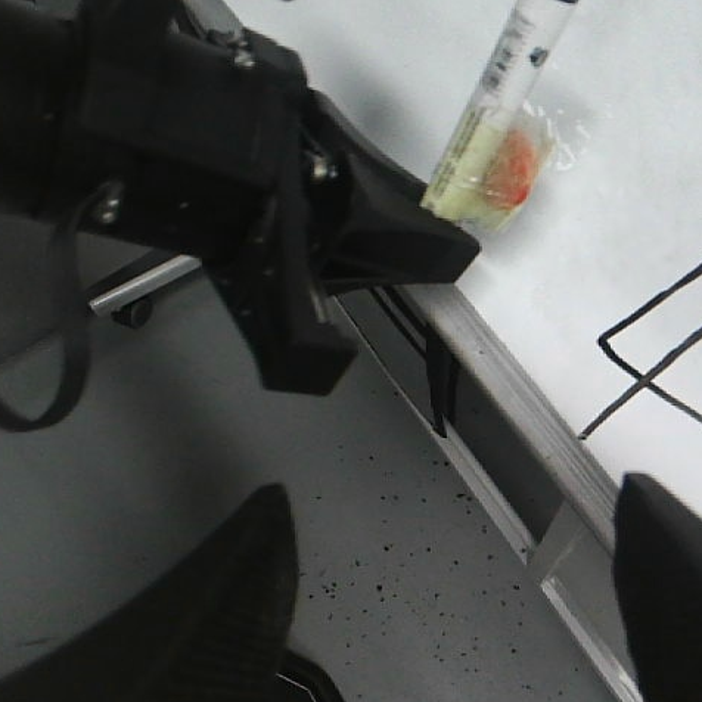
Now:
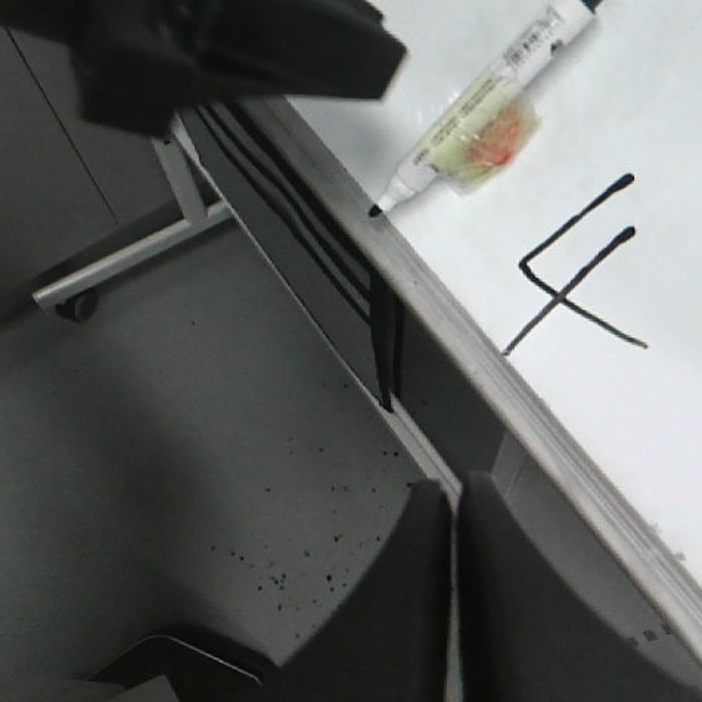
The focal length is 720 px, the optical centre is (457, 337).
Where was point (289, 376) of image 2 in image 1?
[339, 383]
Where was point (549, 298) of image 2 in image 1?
[632, 381]
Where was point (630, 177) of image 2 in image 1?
out of view
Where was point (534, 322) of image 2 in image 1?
[615, 405]
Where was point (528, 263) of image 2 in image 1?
[608, 340]
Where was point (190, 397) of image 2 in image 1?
[242, 403]
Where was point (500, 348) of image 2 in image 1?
[576, 431]
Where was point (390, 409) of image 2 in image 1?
[443, 434]
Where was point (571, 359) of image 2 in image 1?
[657, 450]
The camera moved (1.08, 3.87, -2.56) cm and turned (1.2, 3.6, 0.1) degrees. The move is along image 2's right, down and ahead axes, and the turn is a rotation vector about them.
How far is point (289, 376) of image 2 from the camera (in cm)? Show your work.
Same point in image 1: (339, 383)
Lens distortion: small
Corrected for the turn = (339, 383) rotated by (-1.2, -3.6, -0.1) degrees = (292, 399)
Parallax in y = 399 − 376 = 23 px
Pixels from centre = 399 − 337 = 62 px
Depth = (focal length × move down − pixels from centre × move ahead) ÷ parallax = (720 × 3.87 − 62 × (-2.56)) ÷ 23 = (2786.4 − (-158.72)) ÷ 23 = 2945.12 ÷ 23 = 128.0 cm
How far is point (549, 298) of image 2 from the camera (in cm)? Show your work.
Same point in image 1: (632, 381)
Lens distortion: small
Corrected for the turn = (632, 381) rotated by (-1.2, -3.6, -0.1) degrees = (585, 395)
Parallax in y = 395 − 298 = 97 px
Pixels from centre = 395 − 337 = 58 px
Depth = (focal length × move down − pixels from centre × move ahead) ÷ parallax = (720 × 3.87 − 58 × (-2.56)) ÷ 97 = (2786.4 − (-148.48)) ÷ 97 = 2934.88 ÷ 97 = 30.3 cm
